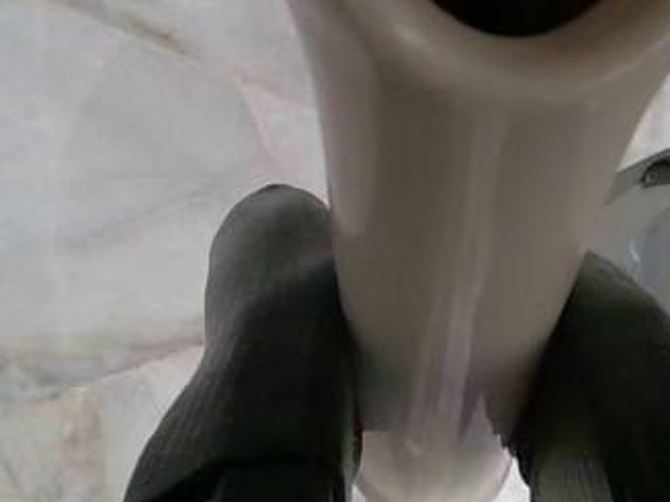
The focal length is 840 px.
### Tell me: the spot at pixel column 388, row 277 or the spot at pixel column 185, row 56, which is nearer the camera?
I'd say the spot at pixel column 388, row 277.

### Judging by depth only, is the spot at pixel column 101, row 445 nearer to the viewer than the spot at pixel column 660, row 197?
Nope

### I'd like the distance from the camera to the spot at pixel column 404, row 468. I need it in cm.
Depth: 9.4cm.

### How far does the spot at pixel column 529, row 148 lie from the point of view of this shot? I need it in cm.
Its depth is about 5.5cm.

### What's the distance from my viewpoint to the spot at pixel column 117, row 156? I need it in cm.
Roughly 70.9cm.

